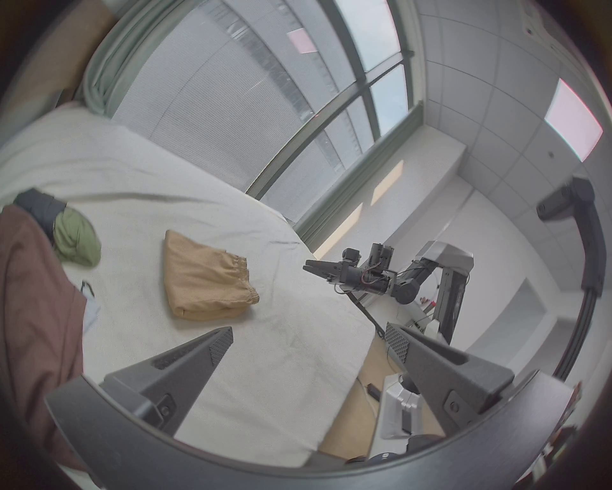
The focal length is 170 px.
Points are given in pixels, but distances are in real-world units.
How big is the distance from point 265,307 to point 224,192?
0.844m

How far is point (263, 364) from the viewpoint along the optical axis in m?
0.329

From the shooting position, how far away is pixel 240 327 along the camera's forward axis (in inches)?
14.62

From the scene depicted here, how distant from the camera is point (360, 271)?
1.209ft

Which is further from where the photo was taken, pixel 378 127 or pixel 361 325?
pixel 378 127

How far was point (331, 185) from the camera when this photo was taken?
2032 mm

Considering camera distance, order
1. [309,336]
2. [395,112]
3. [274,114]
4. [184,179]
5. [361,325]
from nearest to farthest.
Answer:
[309,336], [184,179], [361,325], [274,114], [395,112]

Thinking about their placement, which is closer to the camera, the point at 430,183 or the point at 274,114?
the point at 274,114

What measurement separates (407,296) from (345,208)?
210.3cm

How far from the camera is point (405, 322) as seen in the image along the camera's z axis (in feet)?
7.222

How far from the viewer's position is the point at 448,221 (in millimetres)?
2193

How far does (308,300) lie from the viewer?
72.8 cm

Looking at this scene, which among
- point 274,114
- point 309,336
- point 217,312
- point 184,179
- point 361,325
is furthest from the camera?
point 274,114

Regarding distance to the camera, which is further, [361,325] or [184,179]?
[361,325]

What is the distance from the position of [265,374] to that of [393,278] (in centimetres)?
37.5

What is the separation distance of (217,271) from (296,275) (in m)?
0.518

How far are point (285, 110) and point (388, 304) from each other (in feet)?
9.376

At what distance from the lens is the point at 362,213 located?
2.194 meters

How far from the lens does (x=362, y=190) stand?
7.375ft

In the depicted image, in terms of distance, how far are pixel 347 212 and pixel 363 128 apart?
1.128 m

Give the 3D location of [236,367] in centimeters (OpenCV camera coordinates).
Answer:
(-14.4, 25.3, 27.9)

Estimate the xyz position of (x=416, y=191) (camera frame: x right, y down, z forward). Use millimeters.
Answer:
(1476, -728, 1906)

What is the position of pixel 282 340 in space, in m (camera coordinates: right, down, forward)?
(-0.068, 0.276, 0.435)
